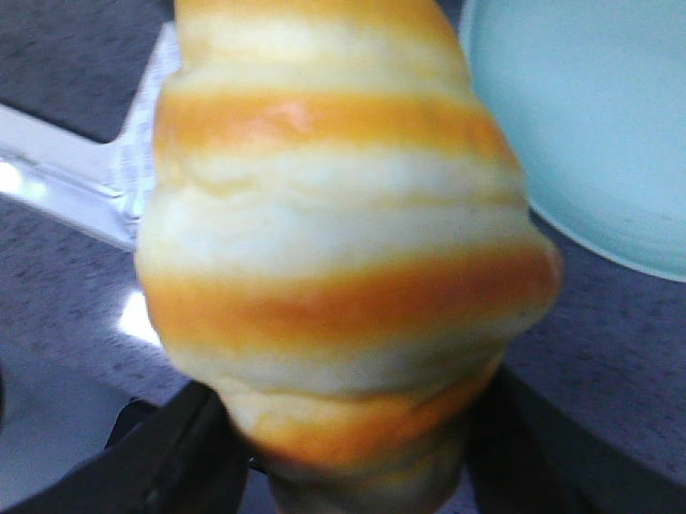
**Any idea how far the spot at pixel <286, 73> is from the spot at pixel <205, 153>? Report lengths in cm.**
Roughly 1.7 centimetres

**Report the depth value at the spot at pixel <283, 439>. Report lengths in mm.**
Roughly 81 millimetres

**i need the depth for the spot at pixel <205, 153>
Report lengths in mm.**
Roughly 78 millimetres

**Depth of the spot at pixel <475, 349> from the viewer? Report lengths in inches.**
Roughly 3.3 inches

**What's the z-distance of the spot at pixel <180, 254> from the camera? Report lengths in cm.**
Roughly 7.8 centimetres

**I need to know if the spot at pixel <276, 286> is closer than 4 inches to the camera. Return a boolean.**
True

